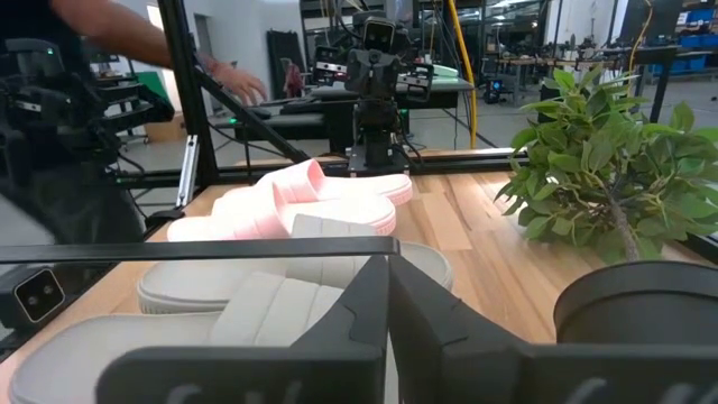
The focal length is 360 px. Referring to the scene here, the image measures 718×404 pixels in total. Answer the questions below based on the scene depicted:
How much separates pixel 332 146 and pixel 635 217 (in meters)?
0.839

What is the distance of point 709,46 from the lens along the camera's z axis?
434.2 cm

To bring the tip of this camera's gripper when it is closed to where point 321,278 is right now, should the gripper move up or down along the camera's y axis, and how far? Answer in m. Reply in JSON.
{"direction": "down", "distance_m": 0.034}

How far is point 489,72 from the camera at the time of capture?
17.565 feet

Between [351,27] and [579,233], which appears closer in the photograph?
[579,233]

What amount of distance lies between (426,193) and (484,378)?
0.630 meters

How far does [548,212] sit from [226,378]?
1.497 feet

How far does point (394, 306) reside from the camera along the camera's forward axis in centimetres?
8.8

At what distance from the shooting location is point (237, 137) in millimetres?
829

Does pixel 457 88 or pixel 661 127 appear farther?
pixel 457 88

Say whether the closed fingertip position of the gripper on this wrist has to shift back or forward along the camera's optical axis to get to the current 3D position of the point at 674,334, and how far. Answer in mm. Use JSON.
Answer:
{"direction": "forward", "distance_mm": 80}

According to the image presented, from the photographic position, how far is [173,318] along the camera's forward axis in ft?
0.841

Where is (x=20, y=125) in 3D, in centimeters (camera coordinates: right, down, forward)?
(-56.2, -13.3, 60.8)

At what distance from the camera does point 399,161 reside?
75.5 centimetres

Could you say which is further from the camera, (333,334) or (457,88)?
(457,88)

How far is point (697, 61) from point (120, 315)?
6.516 meters

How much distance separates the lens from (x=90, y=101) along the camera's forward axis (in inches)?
29.45

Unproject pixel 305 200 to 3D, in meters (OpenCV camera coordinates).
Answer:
(-0.062, -0.005, 0.458)

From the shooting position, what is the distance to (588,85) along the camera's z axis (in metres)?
0.396

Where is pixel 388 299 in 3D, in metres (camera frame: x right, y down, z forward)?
(0.007, 0.020, 0.077)

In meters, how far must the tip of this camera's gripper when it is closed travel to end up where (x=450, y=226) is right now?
0.447

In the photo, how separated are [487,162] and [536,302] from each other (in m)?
0.444

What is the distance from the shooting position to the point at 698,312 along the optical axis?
194mm

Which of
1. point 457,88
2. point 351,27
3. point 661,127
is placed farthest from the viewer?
point 457,88

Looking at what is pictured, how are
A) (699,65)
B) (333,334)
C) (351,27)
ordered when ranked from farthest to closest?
(699,65), (351,27), (333,334)

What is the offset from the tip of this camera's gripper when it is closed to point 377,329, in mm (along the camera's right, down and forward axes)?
(-7, 3, -46)

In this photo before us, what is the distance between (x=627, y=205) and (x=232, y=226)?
416 millimetres
